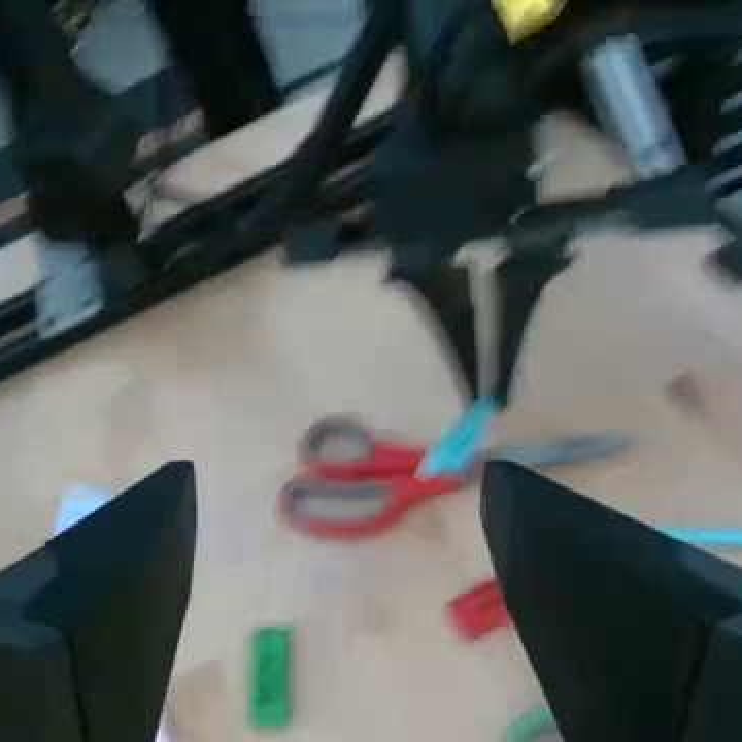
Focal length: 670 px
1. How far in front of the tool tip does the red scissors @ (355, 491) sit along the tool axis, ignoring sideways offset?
~0.237 m
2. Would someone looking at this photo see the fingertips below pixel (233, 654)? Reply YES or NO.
NO
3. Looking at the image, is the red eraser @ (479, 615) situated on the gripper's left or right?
Right
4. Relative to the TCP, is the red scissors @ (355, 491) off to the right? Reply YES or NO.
YES
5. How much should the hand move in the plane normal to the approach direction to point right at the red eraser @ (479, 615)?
0.084 m to the right; 0.161 m down
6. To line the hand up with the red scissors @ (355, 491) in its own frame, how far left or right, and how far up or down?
0.031 m to the right; 0.134 m down
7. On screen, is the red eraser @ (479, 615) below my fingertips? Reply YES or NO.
YES
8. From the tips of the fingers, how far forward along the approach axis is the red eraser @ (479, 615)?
~0.165 m
